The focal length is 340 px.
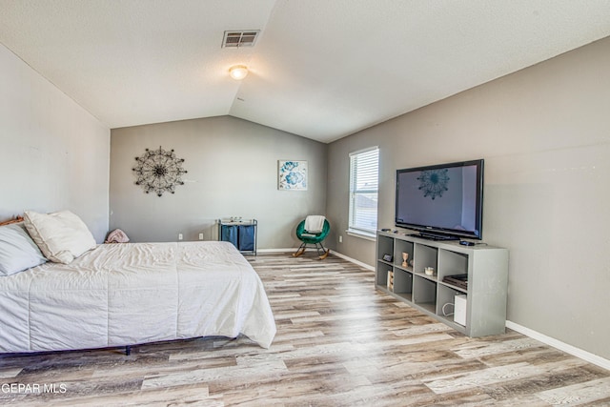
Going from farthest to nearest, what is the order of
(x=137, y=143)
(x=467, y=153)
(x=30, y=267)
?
(x=137, y=143) > (x=467, y=153) > (x=30, y=267)

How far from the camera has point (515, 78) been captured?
2961 mm

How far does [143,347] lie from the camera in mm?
2516

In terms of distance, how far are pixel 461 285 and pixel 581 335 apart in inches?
33.7

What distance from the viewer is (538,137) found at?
2.77 metres

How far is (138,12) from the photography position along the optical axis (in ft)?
8.13

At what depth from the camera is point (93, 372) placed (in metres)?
2.15

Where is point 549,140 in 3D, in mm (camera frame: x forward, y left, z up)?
(2693, -1957, 503)

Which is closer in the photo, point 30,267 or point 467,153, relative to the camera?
point 30,267

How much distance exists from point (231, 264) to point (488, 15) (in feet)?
8.51

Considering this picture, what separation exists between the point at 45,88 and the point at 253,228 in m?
3.61

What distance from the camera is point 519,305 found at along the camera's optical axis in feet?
9.55

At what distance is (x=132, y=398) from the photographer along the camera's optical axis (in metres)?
1.87

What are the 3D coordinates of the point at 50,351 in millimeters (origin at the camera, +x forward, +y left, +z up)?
(2314, 1753, -1016)

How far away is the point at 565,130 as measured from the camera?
2582 mm

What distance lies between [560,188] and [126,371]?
3.38 metres

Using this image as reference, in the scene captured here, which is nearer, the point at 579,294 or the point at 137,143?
the point at 579,294

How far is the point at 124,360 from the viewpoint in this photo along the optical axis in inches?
90.7

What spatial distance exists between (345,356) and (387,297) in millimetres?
1633

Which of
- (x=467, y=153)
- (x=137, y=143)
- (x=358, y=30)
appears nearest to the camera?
(x=358, y=30)

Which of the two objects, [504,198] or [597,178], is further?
[504,198]

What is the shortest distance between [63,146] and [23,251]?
200 cm

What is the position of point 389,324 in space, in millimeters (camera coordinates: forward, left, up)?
(3074, -771, -1106)
